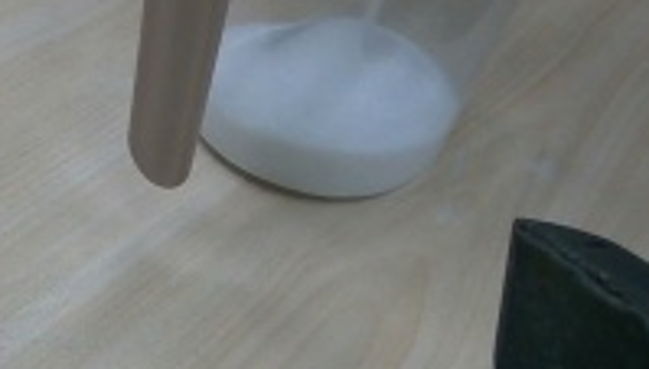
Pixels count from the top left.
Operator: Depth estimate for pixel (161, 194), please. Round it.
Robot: 0.18 meters from the camera.
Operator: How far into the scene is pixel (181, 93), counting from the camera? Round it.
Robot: Depth: 0.14 meters.
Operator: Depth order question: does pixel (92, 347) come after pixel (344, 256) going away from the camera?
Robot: nope
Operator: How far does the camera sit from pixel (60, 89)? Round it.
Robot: I'd say 0.20 meters.
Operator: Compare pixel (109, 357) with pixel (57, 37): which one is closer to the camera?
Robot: Pixel (109, 357) is nearer the lens.
